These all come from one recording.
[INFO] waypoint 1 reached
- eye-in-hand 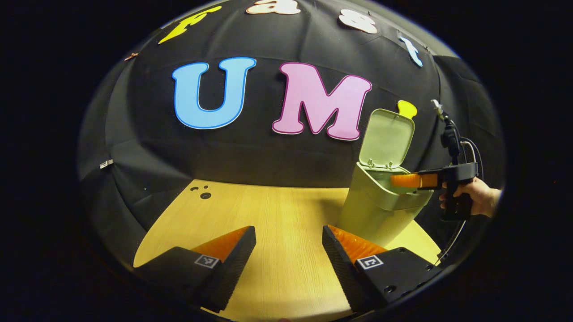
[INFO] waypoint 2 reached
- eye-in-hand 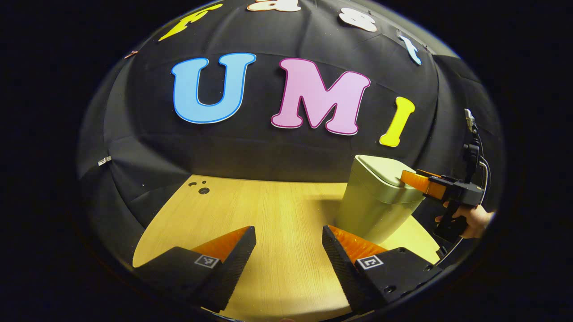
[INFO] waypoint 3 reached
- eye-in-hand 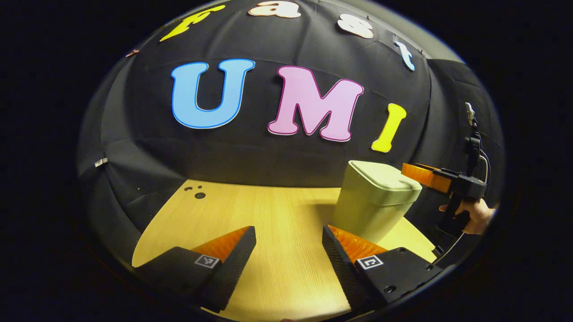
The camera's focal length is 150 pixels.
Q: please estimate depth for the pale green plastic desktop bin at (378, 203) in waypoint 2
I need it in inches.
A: The pale green plastic desktop bin at (378, 203) in waypoint 2 sits about 10 in away.
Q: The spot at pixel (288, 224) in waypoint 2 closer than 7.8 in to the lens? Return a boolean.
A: False
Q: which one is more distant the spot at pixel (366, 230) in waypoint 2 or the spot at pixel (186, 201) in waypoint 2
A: Probably the spot at pixel (186, 201) in waypoint 2.
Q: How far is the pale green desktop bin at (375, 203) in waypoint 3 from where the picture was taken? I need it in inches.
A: Somewhere near 11 in.
